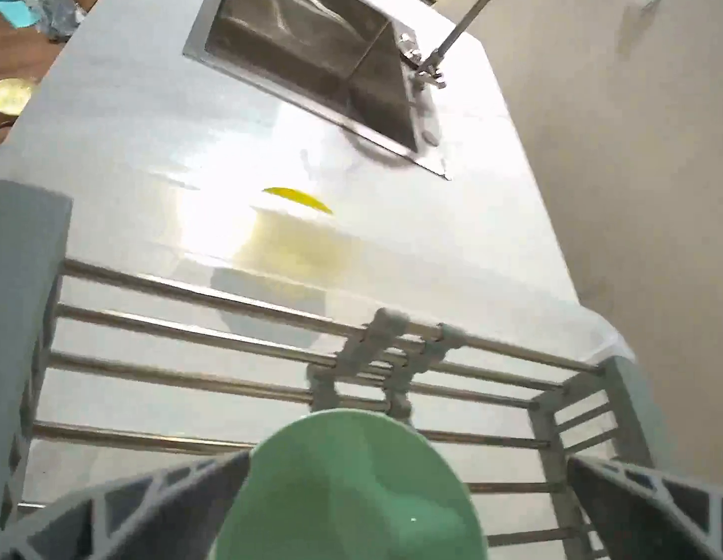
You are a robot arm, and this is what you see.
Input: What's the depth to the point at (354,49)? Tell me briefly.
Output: Roughly 909 mm.
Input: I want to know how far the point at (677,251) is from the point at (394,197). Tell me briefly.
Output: Roughly 670 mm.
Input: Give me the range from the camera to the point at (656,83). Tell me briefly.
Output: 1088 mm.
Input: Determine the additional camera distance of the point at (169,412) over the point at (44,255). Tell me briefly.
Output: The point at (169,412) sits 220 mm further back.
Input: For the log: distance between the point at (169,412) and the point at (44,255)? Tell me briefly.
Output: Just about 251 mm.
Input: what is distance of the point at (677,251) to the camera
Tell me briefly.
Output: The point at (677,251) sits about 945 mm away.
